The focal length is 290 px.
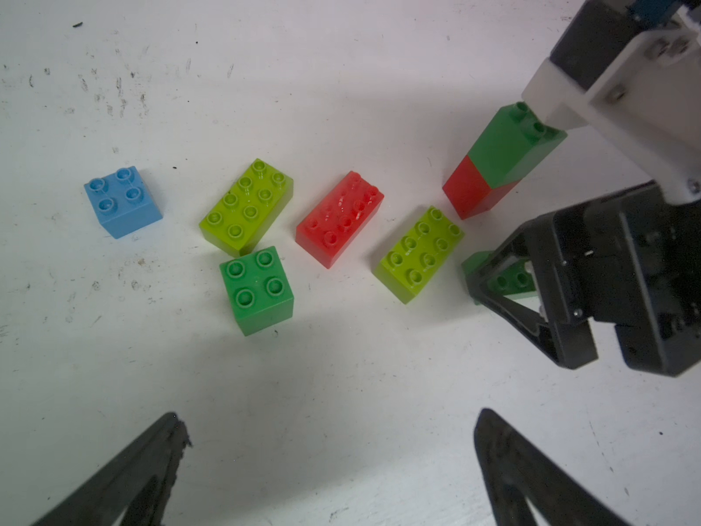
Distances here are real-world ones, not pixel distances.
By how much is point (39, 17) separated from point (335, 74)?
270 millimetres

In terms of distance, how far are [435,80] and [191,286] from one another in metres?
0.299

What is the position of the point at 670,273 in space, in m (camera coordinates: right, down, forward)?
(0.116, 0.003, 0.116)

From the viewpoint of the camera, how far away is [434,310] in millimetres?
212

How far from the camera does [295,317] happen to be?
0.190 metres

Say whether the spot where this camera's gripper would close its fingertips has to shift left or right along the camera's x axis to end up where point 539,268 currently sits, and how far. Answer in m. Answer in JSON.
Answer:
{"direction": "right", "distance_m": 0.092}

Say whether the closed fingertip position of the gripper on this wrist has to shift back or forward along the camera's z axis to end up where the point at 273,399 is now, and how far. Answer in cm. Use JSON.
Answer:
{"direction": "forward", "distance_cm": 7.4}

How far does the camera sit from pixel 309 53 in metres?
0.291

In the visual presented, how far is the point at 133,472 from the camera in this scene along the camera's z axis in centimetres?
7.0

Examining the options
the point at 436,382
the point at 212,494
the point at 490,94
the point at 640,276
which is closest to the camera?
the point at 640,276

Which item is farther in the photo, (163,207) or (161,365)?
(163,207)

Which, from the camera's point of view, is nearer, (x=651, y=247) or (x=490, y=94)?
(x=651, y=247)

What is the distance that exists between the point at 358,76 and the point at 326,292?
21.3cm

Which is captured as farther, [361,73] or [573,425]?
[361,73]

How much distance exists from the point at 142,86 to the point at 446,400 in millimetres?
326

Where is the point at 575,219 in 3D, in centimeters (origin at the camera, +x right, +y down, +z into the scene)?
(9.8, -1.8, 13.5)

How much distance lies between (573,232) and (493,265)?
2.20 inches

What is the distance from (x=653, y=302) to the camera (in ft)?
0.372

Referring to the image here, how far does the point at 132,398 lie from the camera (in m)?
0.155

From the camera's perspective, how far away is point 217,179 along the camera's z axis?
217mm

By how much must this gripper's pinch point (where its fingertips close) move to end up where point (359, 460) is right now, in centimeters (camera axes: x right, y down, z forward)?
(1.1, 5.5, 7.2)

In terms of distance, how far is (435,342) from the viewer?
204 mm

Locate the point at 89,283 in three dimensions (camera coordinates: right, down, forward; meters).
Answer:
(-0.161, 0.012, 0.171)

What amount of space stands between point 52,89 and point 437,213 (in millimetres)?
315

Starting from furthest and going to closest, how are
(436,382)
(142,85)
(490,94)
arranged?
(490,94) > (142,85) > (436,382)

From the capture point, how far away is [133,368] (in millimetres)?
160

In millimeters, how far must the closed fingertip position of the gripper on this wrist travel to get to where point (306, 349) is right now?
91
